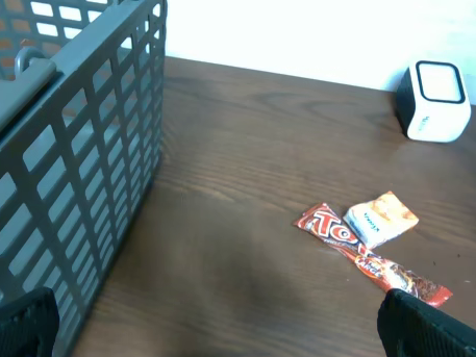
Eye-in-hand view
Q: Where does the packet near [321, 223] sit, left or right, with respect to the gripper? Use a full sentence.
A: With the gripper as reference, the packet near [321, 223] sits to the right.
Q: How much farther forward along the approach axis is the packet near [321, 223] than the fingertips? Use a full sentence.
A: Looking down the gripper's axis, the fingertips are behind the packet near [321, 223] by 27.9 centimeters.
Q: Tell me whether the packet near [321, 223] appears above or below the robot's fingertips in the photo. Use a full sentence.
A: In the photo, the packet near [321, 223] is above the robot's fingertips.
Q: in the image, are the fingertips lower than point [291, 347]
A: No.
